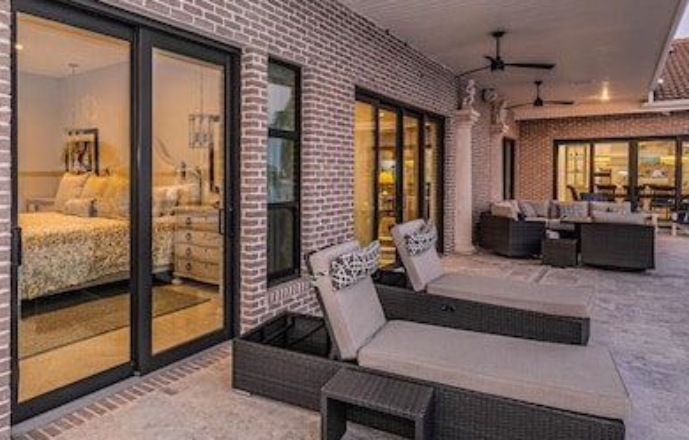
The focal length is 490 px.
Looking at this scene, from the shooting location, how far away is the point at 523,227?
920cm

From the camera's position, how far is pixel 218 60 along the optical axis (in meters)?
3.86

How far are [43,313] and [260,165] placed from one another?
6.81 feet

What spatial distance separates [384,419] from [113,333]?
2.04 m

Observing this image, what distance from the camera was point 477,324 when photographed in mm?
4094

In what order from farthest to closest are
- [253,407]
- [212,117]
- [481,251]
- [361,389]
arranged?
[481,251] > [212,117] > [253,407] > [361,389]

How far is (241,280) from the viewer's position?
4178 millimetres

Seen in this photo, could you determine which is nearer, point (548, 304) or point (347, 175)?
point (548, 304)

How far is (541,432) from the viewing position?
253 cm

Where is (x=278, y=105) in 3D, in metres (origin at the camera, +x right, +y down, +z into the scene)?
(-0.66, -1.11, 4.59)

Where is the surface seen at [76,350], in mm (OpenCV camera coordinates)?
(-1950, 951, 3363)

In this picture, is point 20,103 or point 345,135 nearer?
point 20,103

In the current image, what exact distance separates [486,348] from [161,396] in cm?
202

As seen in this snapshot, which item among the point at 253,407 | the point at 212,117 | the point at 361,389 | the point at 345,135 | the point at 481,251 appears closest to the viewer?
the point at 361,389

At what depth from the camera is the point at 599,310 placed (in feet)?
19.3

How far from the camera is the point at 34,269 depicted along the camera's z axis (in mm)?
3484

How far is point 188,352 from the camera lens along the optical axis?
3.74m

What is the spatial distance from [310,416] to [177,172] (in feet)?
6.70

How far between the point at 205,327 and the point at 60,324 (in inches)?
44.8

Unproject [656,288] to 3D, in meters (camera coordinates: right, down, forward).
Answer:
(3.95, 0.86, 7.10)

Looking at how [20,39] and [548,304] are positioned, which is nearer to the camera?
[20,39]

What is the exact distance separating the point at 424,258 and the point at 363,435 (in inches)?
83.8

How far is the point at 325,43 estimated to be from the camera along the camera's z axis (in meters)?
5.02
